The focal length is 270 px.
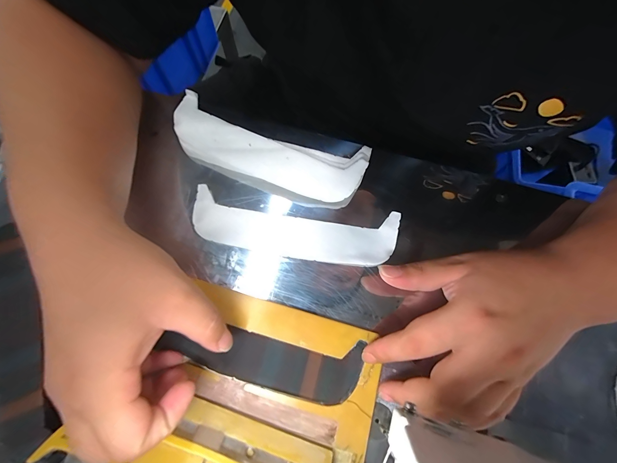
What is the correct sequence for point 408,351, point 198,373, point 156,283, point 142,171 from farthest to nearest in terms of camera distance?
point 142,171 > point 198,373 > point 408,351 > point 156,283

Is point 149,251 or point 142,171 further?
point 142,171

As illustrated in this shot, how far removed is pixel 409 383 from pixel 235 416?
0.430 feet

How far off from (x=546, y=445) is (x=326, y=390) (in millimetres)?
179

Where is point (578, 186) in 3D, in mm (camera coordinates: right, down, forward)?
(474, -79, 481)

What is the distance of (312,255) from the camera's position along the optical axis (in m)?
0.26

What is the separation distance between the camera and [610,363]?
23.7 cm

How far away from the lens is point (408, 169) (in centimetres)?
34.4

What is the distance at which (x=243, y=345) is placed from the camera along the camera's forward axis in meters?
0.23

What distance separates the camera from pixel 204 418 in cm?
20.0

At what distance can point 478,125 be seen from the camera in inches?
10.02

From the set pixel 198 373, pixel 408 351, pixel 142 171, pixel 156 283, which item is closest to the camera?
pixel 156 283

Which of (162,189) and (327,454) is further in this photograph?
(162,189)

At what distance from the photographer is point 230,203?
0.891 ft

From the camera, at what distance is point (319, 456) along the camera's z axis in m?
0.20

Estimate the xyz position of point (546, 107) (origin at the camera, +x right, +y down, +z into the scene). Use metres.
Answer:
(0.187, -0.098, 0.216)

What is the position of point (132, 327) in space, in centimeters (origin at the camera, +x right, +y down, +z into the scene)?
(-9.6, 5.2, 14.9)

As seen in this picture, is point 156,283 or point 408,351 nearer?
point 156,283

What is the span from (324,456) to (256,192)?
22.6 cm

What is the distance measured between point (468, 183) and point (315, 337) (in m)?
0.26

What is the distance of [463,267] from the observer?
20.8cm

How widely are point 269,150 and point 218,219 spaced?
0.276 ft

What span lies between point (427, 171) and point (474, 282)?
185mm
